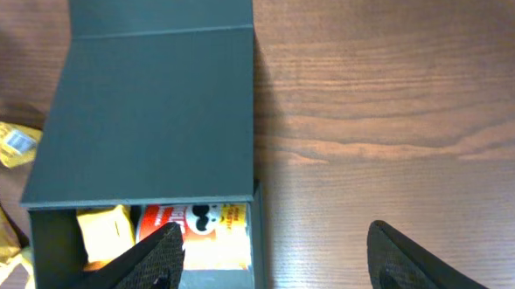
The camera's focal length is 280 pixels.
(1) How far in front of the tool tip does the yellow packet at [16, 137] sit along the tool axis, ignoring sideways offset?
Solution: about 0.188 m
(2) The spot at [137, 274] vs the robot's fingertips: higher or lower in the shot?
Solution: lower
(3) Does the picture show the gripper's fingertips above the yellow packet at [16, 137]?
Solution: no
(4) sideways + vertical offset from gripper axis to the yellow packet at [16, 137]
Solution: left 0.262 m / down 0.046 m
